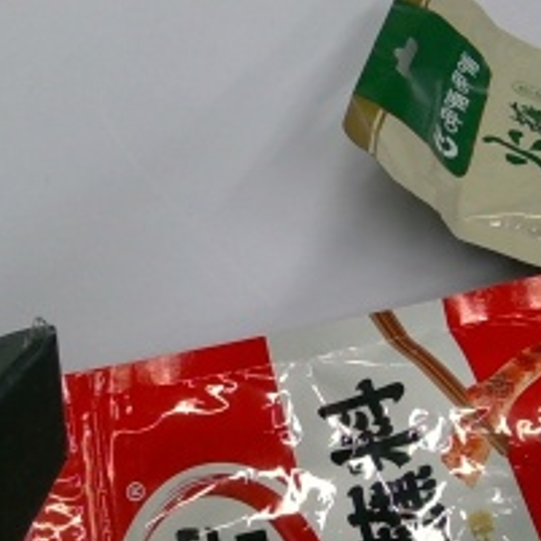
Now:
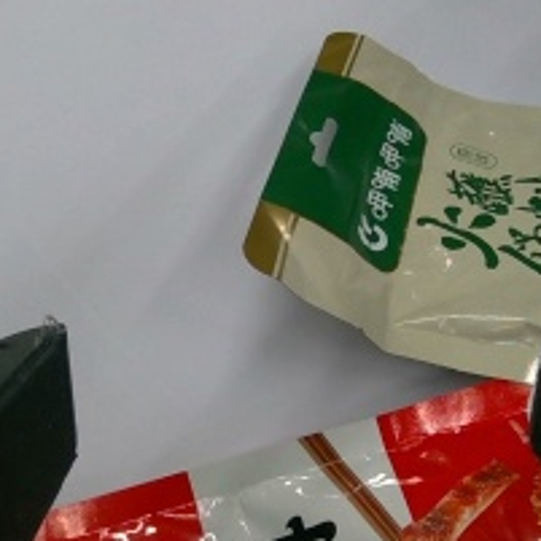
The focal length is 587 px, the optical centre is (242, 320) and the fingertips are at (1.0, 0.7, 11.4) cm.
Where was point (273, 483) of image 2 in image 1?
[343, 352]
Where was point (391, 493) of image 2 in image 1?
[456, 362]
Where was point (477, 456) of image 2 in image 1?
[536, 333]
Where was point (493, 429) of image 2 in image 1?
out of view
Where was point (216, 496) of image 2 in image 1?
[290, 361]
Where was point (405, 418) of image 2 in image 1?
[468, 302]
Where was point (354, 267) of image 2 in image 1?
[432, 165]
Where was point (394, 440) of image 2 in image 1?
[457, 320]
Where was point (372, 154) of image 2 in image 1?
[445, 78]
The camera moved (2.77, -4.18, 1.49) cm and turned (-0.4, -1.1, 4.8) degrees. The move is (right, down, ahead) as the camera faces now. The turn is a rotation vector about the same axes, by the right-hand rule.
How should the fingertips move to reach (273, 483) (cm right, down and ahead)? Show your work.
Match in image 1: (343, 352)
Lens distortion: small
With the camera's turn undone = (343, 352) rotated by (0.4, 1.1, -4.8) degrees = (357, 339)
Disparity in y = 339 - 483 = -144 px
Pixels from centre = 339 - 320 = 19 px
Depth = (focal length × move down - pixels from centre × move ahead) / disparity = (587 × (-4.18) - 19 × 1.49) / (-144) = (-2453.66 - 28.31) / (-144) = -2481.97 / (-144) = 17.2 cm
Right of the camera = (x - centre x) × depth / focal length = (273 - 242) × 17.2 / 587 = 0.9 cm
Down from the camera = (y - centre y) × depth / focal length = (483 - 320) × 17.2 / 587 = 4.8 cm
From the fingertips = (right, down, depth) - fingertips = (0.9, 4.8, 17.2) - (1.0, 0.7, 11.4) = (-0.1, 4.1, 5.8) cm
Between the fingers? no
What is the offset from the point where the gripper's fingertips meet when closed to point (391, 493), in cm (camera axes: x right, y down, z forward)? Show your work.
Match in image 1: (456, 362)
Lens distortion: small
With the camera's turn undone = (456, 362) rotated by (0.4, 1.1, -4.8) degrees = (471, 340)
Disparity in y = 340 - 493 = -153 px
Pixels from centre = 340 - 320 = 20 px
Depth = (focal length × move down - pixels from centre × move ahead) / disparity = (587 × (-4.18) - 20 × 1.49) / (-153) = (-2453.66 - 29.8) / (-153) = -2483.46 / (-153) = 16.2 cm
Right of the camera = (x - centre x) × depth / focal length = (391 - 242) × 16.2 / 587 = 4.1 cm
Down from the camera = (y - centre y) × depth / focal length = (493 - 320) × 16.2 / 587 = 4.8 cm
From the fingertips = (right, down, depth) - fingertips = (4.1, 4.8, 16.2) - (1.0, 0.7, 11.4) = (3.1, 4.1, 4.8) cm
Between the fingers? no
